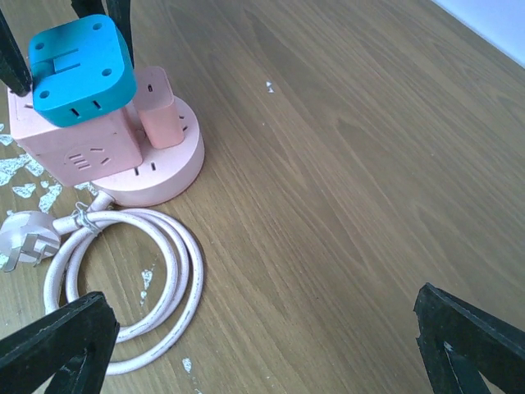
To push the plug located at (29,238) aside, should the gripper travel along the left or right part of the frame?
left

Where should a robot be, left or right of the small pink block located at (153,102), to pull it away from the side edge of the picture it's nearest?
right

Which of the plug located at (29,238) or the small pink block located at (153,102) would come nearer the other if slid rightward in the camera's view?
the plug

